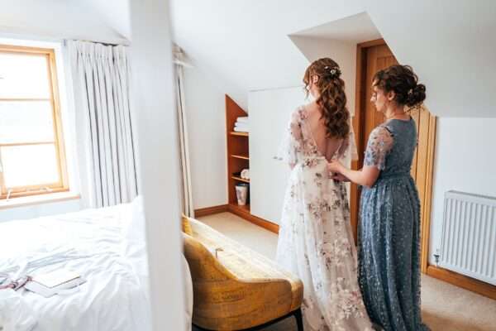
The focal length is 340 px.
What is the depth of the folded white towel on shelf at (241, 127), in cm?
382.2
